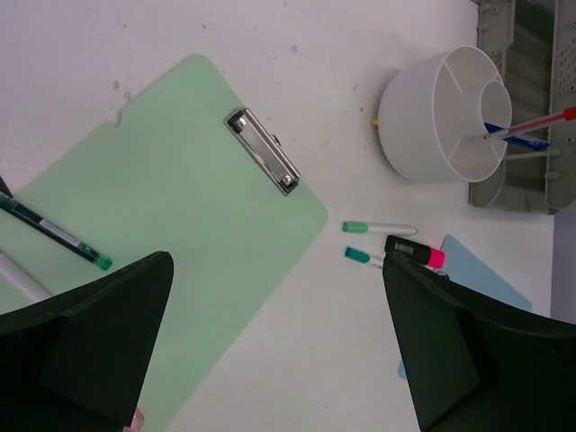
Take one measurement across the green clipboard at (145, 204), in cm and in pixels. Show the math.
Real size ≈ 22.0 cm
Edges: (91, 134), (242, 328)
Apparent size = √((242 − 91)² + (328 − 134)²) = 246 px
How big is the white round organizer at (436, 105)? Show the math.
Real size ≈ 14.1 cm
Edges: (422, 62), (469, 181)
Apparent size = √((469 − 422)² + (181 − 62)²) = 128 px
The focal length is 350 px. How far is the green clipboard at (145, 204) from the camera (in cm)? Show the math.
Depth = focal length × real size / apparent size = 350 × 22.0 / 246 = 31.3 cm
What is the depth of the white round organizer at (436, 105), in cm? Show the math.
Depth = focal length × real size / apparent size = 350 × 14.1 / 128 = 38.6 cm
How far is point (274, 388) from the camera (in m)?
0.373
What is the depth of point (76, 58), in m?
0.269
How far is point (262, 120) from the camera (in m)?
0.355
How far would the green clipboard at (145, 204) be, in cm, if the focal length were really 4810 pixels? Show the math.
Depth = focal length × real size / apparent size = 4810 × 22.0 / 246 = 430.2 cm
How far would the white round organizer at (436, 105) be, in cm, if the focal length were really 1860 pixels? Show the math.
Depth = focal length × real size / apparent size = 1860 × 14.1 / 128 = 204.9 cm
